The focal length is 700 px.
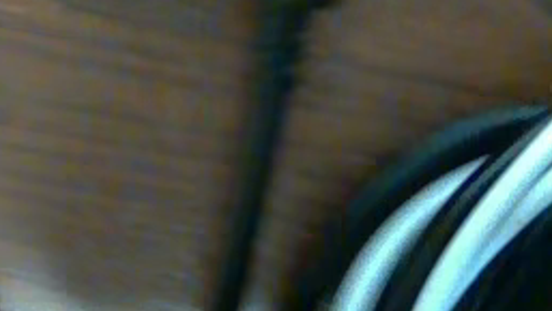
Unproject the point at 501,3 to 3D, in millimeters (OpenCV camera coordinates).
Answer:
(28, -19, 90)

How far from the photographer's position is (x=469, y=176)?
91mm

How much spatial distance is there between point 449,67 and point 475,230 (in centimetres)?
2.1

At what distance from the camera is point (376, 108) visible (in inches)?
3.60

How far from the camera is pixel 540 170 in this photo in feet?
0.289

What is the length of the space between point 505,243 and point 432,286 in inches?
0.42

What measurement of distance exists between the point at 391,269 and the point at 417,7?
33 mm

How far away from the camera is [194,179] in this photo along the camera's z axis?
9.1 cm

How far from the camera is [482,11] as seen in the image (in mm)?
90

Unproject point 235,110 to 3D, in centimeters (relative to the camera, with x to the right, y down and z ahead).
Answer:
(-0.5, -0.6, 8.9)

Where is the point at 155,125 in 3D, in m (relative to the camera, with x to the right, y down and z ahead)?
(-0.016, -0.004, 0.088)

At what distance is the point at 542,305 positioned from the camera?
0.095m

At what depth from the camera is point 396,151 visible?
93mm

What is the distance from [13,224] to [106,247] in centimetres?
1.3

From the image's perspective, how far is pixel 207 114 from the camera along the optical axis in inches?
3.50

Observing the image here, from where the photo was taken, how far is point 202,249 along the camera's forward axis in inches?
3.67

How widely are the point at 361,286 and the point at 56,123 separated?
44mm
